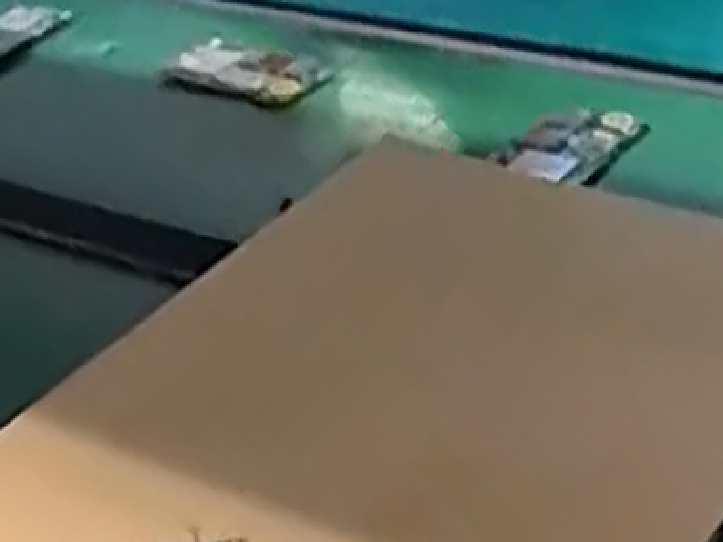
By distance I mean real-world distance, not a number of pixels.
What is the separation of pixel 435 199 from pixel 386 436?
0.105 meters

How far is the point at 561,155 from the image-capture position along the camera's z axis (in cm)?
86.2

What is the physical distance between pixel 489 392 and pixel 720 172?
0.439m

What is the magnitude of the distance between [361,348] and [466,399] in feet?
0.167

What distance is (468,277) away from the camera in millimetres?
604

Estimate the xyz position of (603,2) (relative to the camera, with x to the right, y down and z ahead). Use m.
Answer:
(0.205, -0.225, 1.171)

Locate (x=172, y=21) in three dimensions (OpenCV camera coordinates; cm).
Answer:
(-15.1, -20.0, 115.9)

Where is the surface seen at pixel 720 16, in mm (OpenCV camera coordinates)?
(298, -210, 1142)

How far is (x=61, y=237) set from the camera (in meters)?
1.132

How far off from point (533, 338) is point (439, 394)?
49mm

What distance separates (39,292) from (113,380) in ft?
1.910

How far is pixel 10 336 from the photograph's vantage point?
1.224m

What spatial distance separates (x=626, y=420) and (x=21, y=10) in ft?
2.321

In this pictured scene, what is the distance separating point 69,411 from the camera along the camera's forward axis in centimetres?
62.1

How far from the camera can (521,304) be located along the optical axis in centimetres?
60.9

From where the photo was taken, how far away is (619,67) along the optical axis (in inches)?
38.51

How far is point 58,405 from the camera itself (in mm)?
621

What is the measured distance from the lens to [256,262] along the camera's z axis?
0.639m
